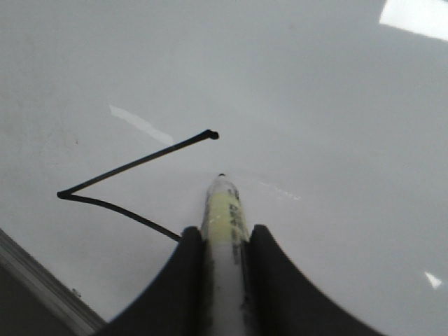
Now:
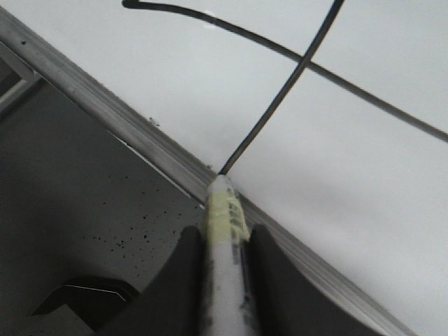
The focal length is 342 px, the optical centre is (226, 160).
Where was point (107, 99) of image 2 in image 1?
[36, 271]
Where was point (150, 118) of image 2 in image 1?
[73, 289]
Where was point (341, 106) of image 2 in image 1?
hidden
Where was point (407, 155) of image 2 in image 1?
hidden
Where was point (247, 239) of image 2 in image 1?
on the gripper
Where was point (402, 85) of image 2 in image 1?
hidden
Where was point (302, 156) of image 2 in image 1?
hidden
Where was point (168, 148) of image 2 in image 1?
[86, 318]
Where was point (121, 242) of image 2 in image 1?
out of view
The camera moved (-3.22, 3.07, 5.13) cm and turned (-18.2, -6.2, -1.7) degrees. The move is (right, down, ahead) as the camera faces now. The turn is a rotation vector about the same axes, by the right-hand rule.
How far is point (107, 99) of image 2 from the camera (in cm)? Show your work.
Same point in image 1: (36, 271)
Lens distortion: small
Corrected for the turn = (36, 271) rotated by (18.2, 6.2, 1.7) degrees = (88, 151)
Parallax in y = 151 - 99 = 52 px
Pixels from centre = 151 - 160 = -9 px
Depth = (focal length × move down - pixels from centre × move ahead) / parallax = (342 × 3.07 - (-9) × 5.13) / 52 = (1049.94 - (-46.17)) / 52 = 1096.11 / 52 = 21.1 cm
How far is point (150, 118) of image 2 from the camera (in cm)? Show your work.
Same point in image 1: (73, 289)
Lens distortion: small
Corrected for the turn = (73, 289) rotated by (18.2, 6.2, 1.7) degrees = (122, 168)
Parallax in y = 168 - 118 = 50 px
Pixels from centre = 168 - 160 = 8 px
Depth = (focal length × move down - pixels from centre × move ahead) / parallax = (342 × 3.07 - 8 × 5.13) / 50 = (1049.94 - 41.04) / 50 = 1008.9 / 50 = 20.2 cm
